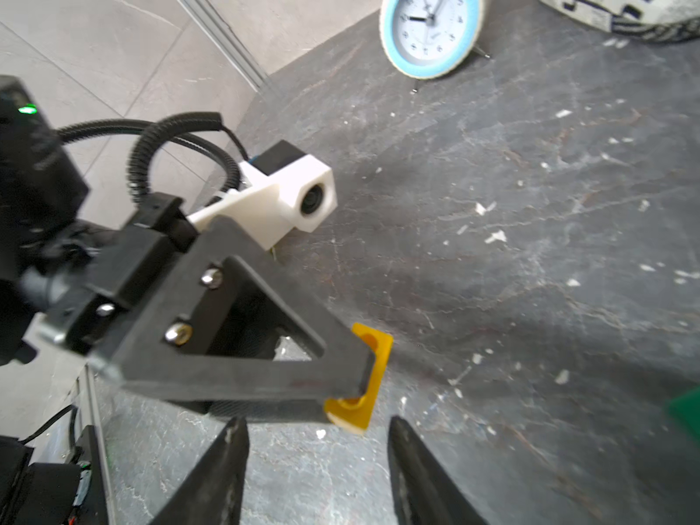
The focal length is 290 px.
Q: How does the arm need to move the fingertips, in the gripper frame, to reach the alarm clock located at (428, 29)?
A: Should be 89 mm to the right, 141 mm up and 242 mm forward.
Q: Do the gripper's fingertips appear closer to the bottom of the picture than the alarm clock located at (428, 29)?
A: Yes.
